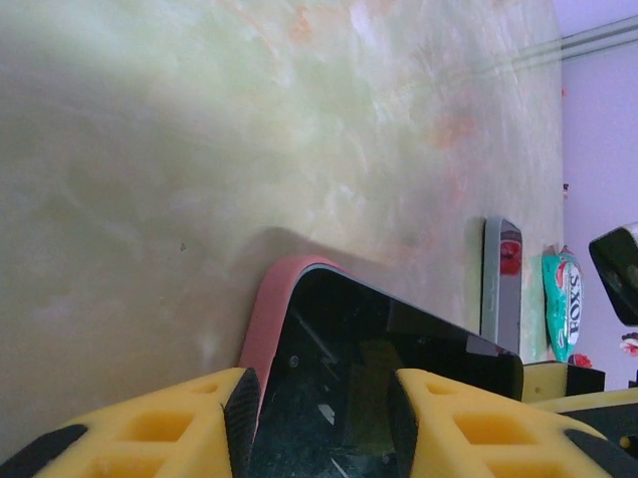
Operator: How far into the scene is the surface at x=19, y=359, counting from the camera?
Robot: 2.7 in
Operator: Could you estimate how far the surface at x=292, y=391 is from the camera?
Robot: 4.1 in
Operator: Estimate the distance from the camera to the surface at x=630, y=254.
Robot: 6.7 in
Operator: is the surface at x=471, y=284 more distant from the lens than the surface at x=264, y=409
Robot: Yep
Operator: Tell me the distance from the viewpoint to the surface at x=411, y=465.
Robot: 3.0 in
Operator: What's the distance to the surface at x=30, y=66 from the camera position?
Robot: 2.8 in
Operator: The surface at x=471, y=284 to the surface at x=19, y=359, how far?
Robot: 9.8 in
